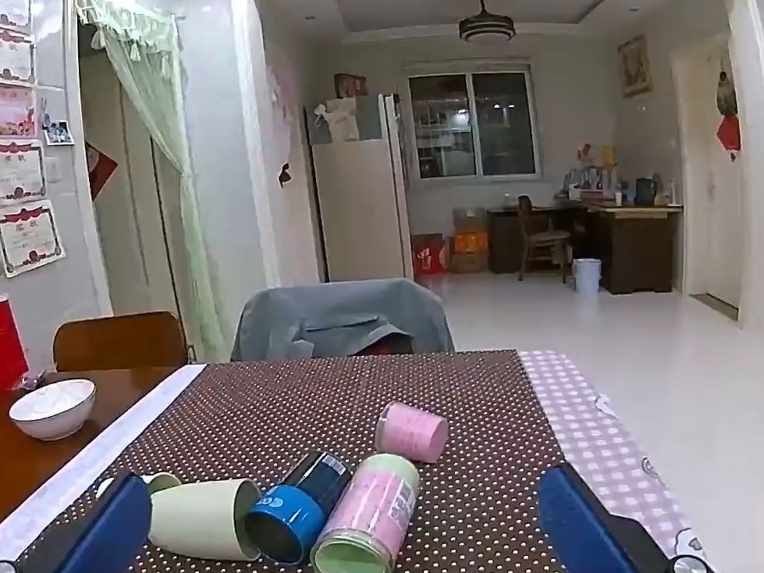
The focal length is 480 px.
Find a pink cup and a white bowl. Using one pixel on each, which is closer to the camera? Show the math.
Pink cup: pixel (410, 432), depth ≈ 53.5 cm
White bowl: pixel (45, 421), depth ≈ 66.1 cm
Depths: 53.5 < 66.1
Closer: pink cup
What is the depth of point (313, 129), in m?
3.762
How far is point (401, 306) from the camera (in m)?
1.112
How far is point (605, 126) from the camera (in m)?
4.265
